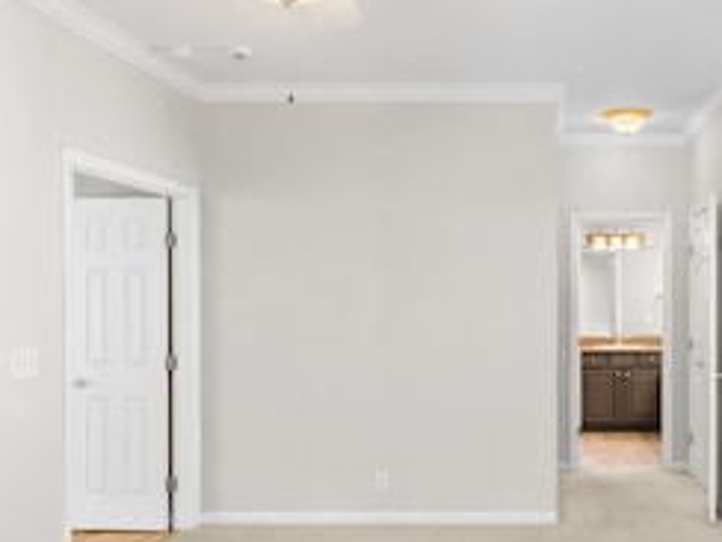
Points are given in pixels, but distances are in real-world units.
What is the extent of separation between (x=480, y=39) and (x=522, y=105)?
995mm

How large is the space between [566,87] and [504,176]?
0.65 meters

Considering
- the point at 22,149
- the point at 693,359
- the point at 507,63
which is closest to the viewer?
the point at 22,149

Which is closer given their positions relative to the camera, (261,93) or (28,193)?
(28,193)

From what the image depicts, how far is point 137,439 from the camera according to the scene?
5.72m

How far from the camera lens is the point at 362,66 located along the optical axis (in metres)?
5.15

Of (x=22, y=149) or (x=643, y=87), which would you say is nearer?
(x=22, y=149)

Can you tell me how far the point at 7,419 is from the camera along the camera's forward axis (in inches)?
155

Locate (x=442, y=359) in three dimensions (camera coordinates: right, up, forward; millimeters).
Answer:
(520, -543, 5470)

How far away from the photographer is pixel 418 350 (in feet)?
18.0

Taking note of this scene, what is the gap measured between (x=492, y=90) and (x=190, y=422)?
2.68 meters

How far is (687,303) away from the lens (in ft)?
22.7

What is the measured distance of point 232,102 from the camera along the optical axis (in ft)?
19.2

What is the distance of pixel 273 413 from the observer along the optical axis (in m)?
5.67

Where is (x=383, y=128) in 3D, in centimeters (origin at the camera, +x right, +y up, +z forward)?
(18, 86, 562)

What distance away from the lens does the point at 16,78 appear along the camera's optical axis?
4061 mm

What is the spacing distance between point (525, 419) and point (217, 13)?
2.79 metres

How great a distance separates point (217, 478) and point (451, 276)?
1877mm

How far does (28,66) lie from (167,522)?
9.20ft

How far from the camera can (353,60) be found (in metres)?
5.04

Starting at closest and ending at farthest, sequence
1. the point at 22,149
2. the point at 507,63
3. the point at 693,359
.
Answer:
1. the point at 22,149
2. the point at 507,63
3. the point at 693,359

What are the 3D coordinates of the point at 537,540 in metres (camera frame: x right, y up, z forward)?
(1.02, -1.55, 5.00)

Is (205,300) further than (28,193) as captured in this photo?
Yes
